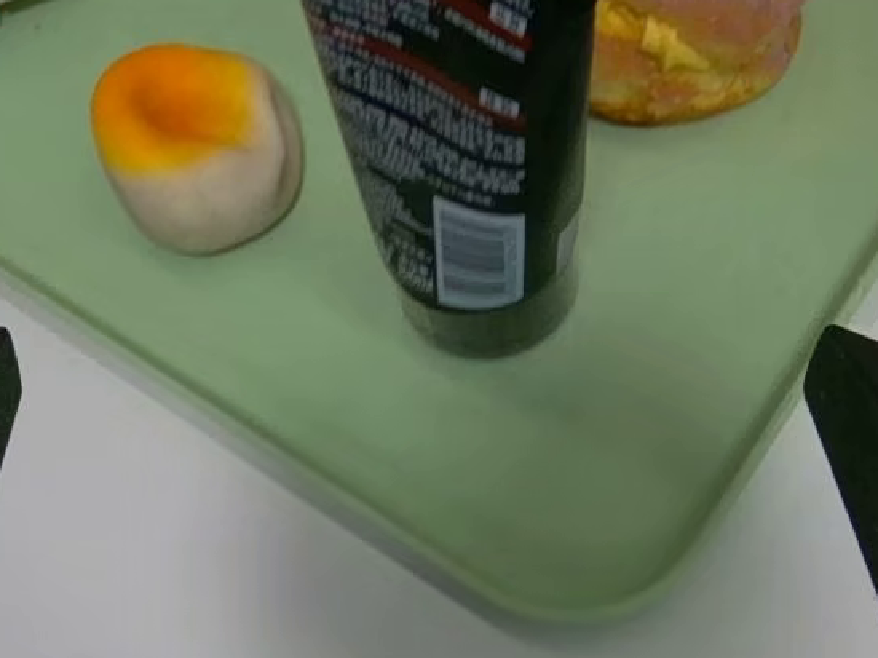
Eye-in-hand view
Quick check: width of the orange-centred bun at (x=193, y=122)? 0.06 meters or so.
